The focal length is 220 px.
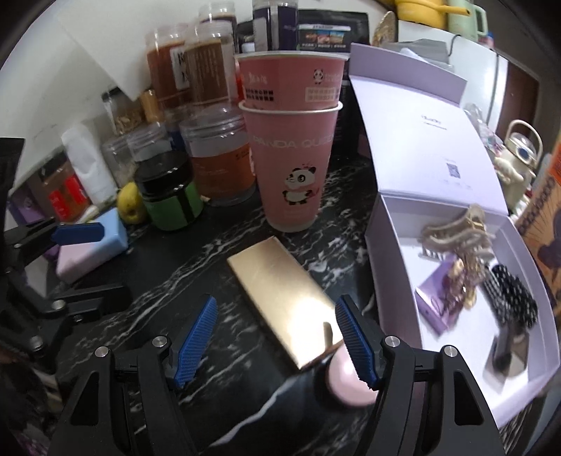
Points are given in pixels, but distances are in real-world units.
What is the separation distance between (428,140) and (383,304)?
20.6cm

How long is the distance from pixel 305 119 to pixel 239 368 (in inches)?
7.45

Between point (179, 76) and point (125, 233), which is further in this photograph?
point (125, 233)

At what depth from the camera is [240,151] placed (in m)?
0.227

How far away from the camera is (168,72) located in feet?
0.583

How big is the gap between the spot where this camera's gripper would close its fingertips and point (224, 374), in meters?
0.079

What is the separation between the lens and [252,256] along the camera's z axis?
0.167 metres

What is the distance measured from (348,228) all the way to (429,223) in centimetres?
9.7

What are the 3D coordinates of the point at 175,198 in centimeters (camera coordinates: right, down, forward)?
(-11.0, -4.5, 21.3)

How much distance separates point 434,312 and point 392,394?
0.137 metres

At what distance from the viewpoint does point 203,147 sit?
0.211 metres

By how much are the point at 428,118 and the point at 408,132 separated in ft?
0.206

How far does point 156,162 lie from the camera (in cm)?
21.3

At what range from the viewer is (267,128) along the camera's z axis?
0.144 m

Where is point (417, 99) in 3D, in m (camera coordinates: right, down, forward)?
(0.212, -0.210, 0.221)

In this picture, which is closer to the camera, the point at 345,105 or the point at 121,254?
the point at 121,254

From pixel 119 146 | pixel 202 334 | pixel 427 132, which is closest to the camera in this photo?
pixel 202 334

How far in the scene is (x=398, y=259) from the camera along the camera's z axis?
0.141 m

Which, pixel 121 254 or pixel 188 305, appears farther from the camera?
pixel 121 254

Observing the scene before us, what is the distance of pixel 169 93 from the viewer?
7.85 inches

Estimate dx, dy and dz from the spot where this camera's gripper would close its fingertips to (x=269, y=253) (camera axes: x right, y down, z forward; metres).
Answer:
(-0.006, -0.026, 0.039)

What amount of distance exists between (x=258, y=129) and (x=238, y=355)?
0.176 meters

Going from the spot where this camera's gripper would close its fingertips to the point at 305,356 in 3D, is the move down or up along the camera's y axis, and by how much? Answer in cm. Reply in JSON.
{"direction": "down", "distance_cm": 3.3}

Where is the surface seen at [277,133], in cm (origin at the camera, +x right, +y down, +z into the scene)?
(0.1, -7.8, 14.5)

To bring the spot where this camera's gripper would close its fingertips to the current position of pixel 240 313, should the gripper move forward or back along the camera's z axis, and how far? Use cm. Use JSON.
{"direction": "forward", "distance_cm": 4.7}

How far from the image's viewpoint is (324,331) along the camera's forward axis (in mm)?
125

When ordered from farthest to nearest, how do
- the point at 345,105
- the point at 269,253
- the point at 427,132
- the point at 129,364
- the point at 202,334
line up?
1. the point at 345,105
2. the point at 427,132
3. the point at 269,253
4. the point at 202,334
5. the point at 129,364
